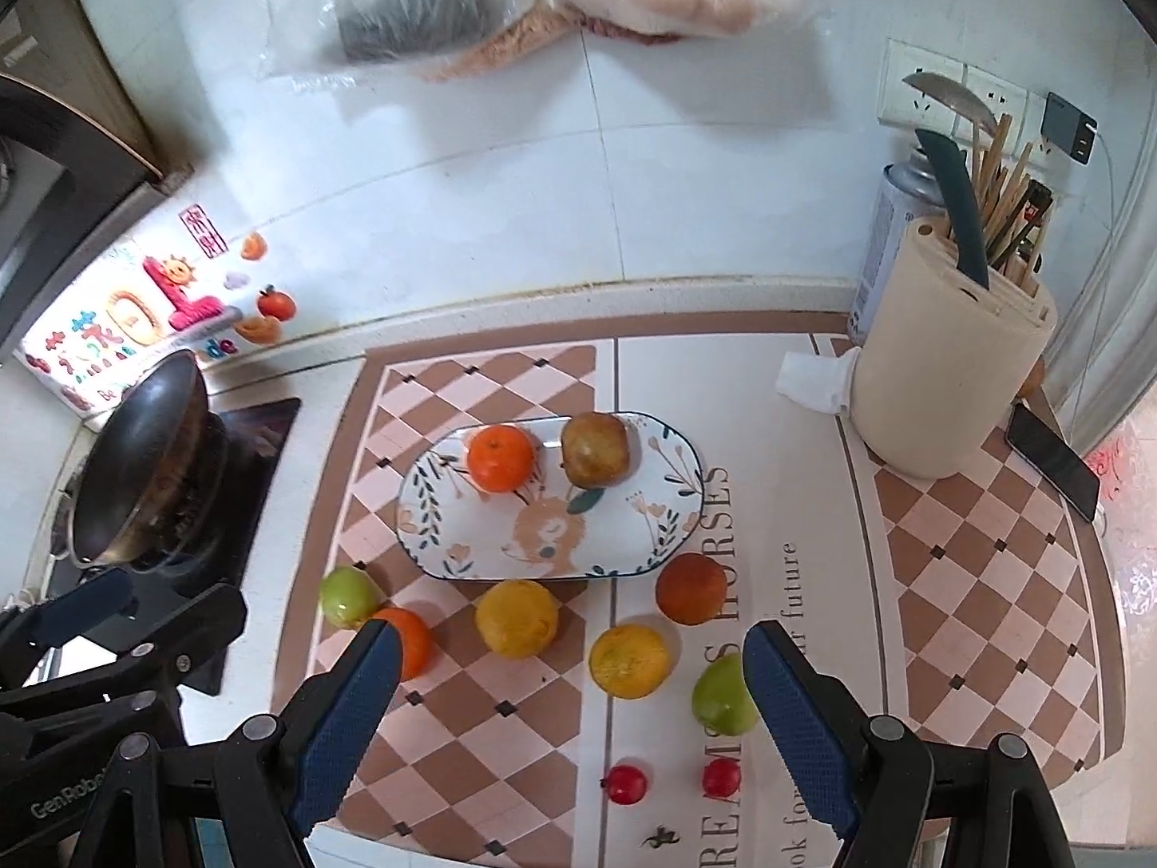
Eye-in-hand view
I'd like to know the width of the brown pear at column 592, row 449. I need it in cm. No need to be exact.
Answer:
6 centimeters
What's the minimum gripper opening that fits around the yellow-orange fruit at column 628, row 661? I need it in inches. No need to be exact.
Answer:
2 inches
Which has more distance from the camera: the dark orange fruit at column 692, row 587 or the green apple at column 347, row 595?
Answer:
the green apple
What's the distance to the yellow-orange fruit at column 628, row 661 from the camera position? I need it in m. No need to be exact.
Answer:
0.33 meters
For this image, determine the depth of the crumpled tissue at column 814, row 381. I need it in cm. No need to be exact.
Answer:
45 centimeters
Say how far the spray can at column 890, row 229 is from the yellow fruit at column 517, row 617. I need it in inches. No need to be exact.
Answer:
19 inches
